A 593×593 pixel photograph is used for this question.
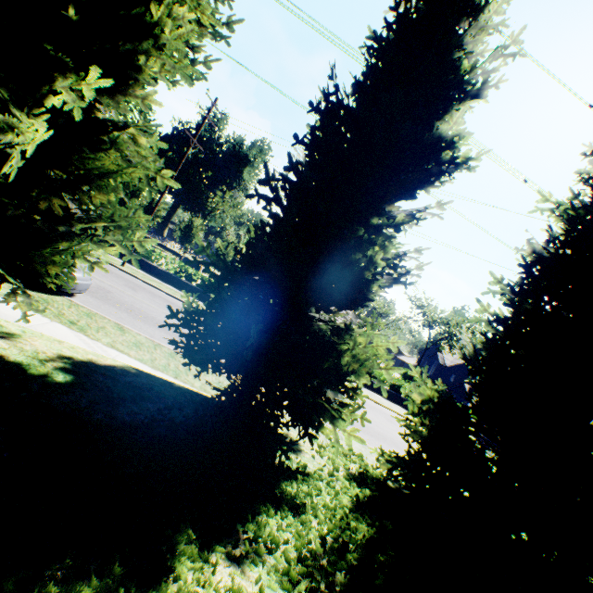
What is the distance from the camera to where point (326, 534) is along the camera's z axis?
3426 millimetres

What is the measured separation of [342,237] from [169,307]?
2.91 meters

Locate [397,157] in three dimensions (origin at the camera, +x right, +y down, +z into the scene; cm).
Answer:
(152, -208, 445)

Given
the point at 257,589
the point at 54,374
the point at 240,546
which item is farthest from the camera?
the point at 54,374

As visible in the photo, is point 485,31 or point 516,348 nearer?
point 485,31

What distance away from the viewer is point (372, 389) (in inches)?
948

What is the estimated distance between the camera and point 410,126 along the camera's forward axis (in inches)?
185

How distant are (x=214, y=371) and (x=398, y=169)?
406cm

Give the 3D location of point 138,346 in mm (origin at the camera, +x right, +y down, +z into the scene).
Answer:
(-4600, 1443, 8633)

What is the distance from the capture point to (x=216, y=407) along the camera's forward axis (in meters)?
4.86

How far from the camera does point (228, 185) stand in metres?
73.8

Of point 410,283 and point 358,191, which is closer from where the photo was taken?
point 358,191

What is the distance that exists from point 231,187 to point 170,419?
7819 cm

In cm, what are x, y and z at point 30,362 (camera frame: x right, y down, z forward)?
(-362, 90, 403)

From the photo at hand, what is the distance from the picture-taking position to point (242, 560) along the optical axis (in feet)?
8.51

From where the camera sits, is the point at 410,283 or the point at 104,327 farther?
the point at 104,327

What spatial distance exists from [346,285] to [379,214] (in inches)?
44.8

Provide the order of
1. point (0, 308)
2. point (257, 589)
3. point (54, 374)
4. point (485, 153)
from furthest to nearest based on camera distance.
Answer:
1. point (0, 308)
2. point (485, 153)
3. point (54, 374)
4. point (257, 589)

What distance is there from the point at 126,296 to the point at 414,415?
494 inches

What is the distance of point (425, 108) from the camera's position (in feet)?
14.6

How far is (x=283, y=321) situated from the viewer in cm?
519

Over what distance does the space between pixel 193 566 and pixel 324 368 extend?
2688 millimetres

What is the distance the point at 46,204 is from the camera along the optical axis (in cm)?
409
